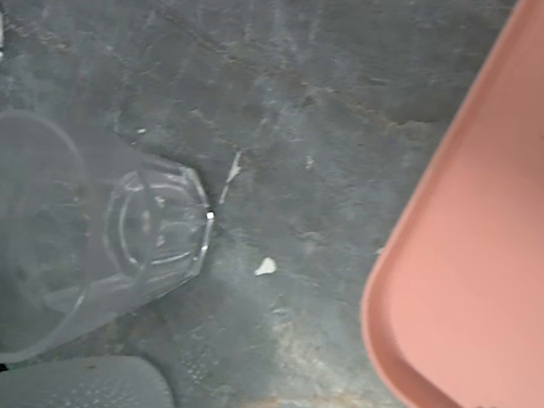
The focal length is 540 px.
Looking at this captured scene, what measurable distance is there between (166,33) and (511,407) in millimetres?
231

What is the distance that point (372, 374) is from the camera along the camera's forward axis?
23.8cm

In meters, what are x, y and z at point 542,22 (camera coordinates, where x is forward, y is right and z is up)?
(0.204, 0.110, 0.069)

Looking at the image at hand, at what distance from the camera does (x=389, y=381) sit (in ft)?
0.721

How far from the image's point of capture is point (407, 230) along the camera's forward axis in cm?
22.3

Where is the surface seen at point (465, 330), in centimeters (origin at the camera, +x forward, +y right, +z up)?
(21.8, 7.8, -4.7)

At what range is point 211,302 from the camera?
273 mm

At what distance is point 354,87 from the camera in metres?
0.241

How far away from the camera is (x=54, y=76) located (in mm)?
320

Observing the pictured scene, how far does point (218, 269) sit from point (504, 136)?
0.145 meters

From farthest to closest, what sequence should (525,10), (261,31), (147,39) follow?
(147,39), (261,31), (525,10)

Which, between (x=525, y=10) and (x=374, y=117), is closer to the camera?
(x=525, y=10)

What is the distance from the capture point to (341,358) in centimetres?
24.4

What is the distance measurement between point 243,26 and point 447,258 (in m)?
0.144

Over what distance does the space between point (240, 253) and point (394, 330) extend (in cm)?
8.0

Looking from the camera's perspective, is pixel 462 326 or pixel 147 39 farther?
pixel 147 39

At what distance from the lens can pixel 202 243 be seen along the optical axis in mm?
271

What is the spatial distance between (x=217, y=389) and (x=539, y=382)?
144 mm

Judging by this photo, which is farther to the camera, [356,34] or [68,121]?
[68,121]

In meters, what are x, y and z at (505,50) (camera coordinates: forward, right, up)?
(0.207, 0.095, 0.059)

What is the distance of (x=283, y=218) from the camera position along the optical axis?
10.10 inches

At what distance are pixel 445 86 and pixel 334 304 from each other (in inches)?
4.04

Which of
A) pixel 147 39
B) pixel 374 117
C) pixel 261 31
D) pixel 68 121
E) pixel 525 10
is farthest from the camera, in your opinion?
pixel 68 121
